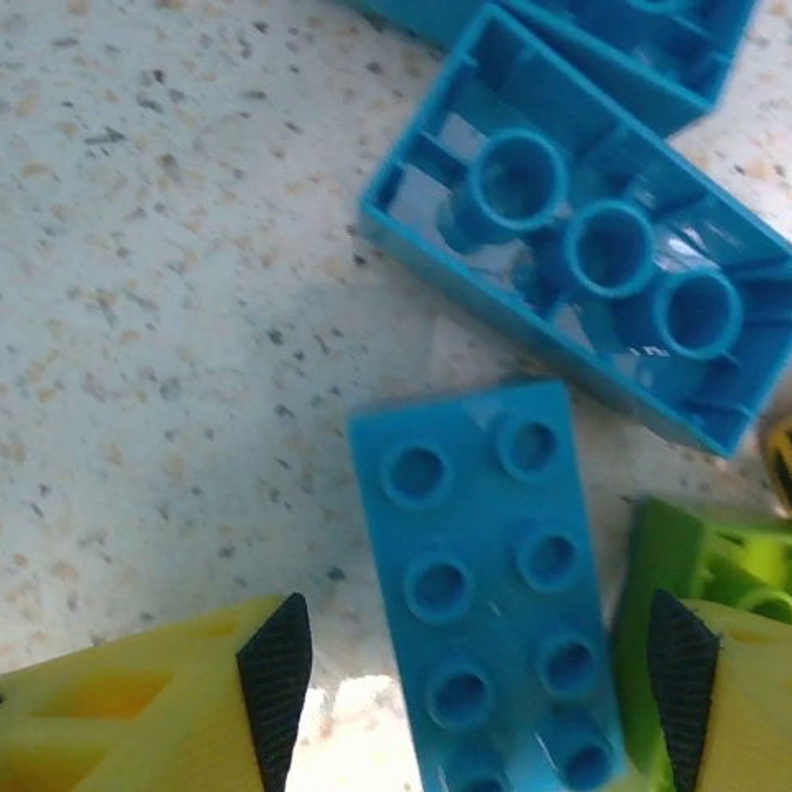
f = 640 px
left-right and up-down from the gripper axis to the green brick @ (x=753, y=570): Right: 1.7 inches; up: 0.1 inches
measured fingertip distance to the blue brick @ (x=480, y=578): 0.3 inches
